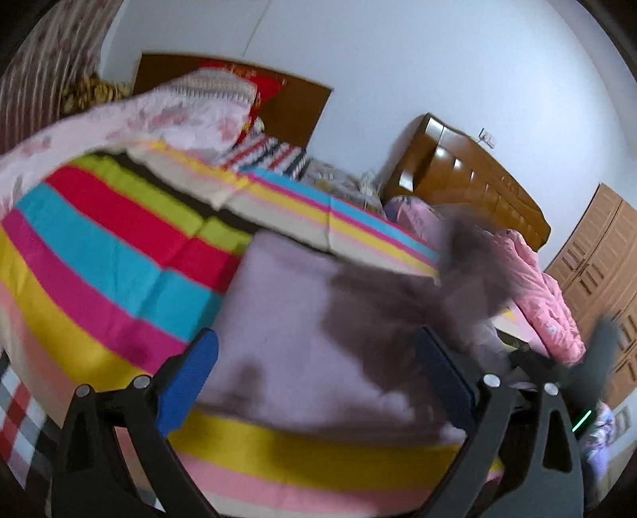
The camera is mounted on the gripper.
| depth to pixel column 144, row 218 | 25 cm |
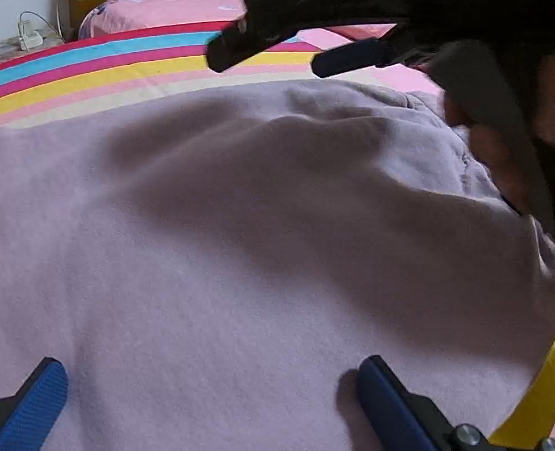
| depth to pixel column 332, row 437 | 10 cm |
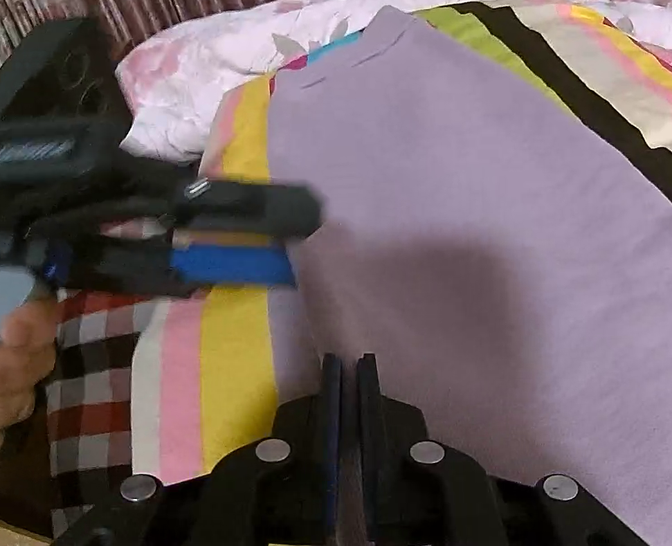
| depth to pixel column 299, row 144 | 28 cm |
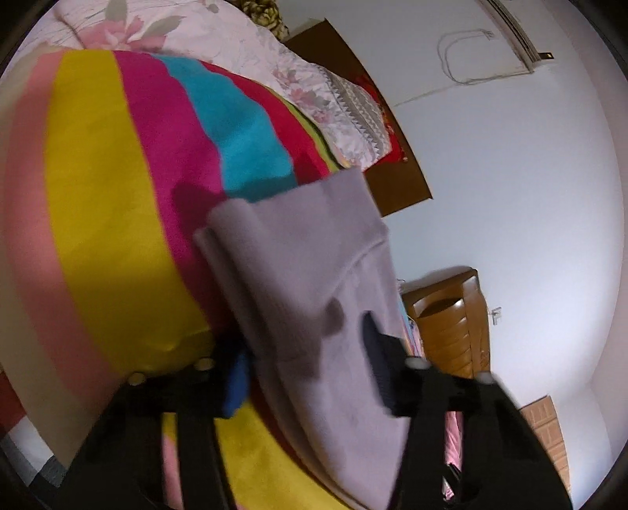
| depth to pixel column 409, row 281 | 167 cm |
